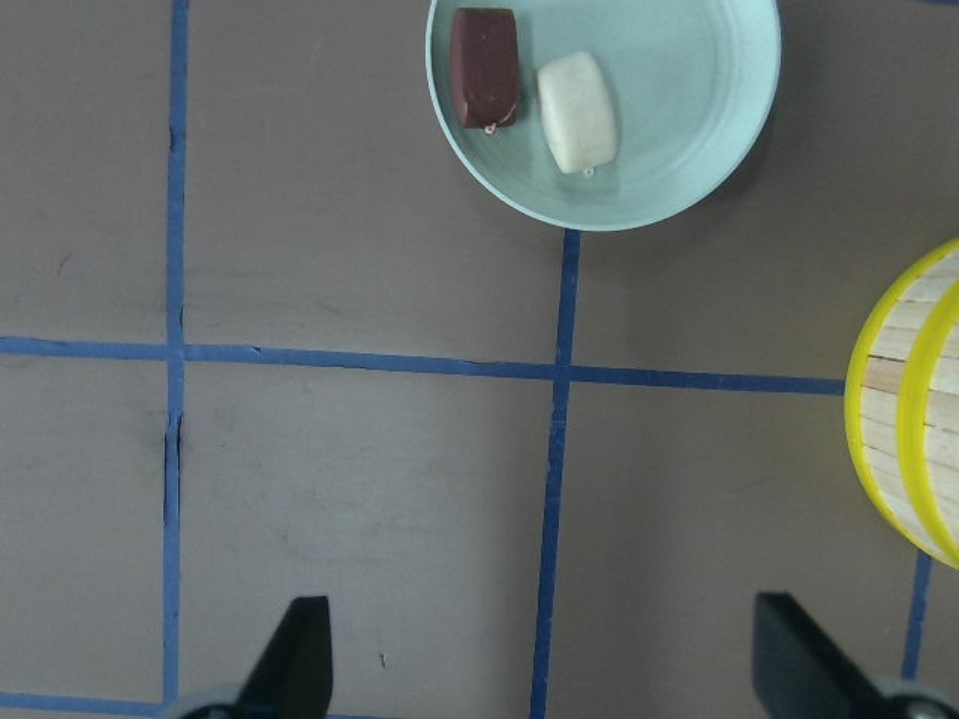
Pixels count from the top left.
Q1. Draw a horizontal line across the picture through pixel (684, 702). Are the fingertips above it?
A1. Yes.

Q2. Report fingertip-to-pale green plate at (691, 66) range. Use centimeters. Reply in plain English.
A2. Close to 35.7 centimetres.

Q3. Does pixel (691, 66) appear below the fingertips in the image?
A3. No.

